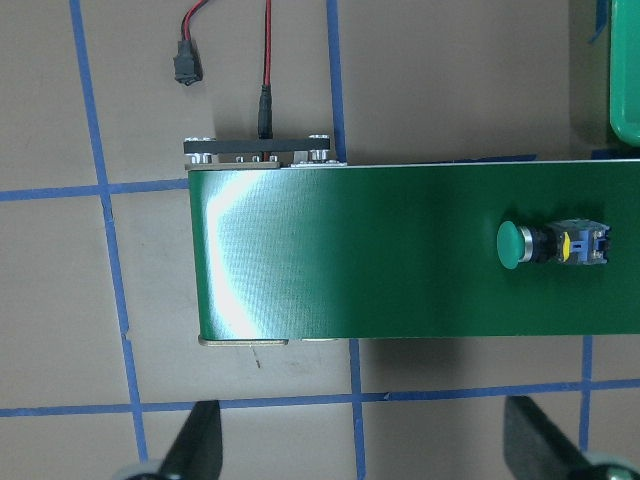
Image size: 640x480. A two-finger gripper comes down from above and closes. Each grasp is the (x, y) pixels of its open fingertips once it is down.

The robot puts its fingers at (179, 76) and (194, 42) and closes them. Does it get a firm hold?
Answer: No

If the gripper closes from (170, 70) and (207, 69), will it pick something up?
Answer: Yes

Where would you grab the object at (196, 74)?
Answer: [[166, 66], [208, 58]]

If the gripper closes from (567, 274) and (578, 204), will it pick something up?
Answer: Yes

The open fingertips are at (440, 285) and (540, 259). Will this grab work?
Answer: No

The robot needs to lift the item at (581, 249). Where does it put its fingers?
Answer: [[544, 272], [548, 208]]

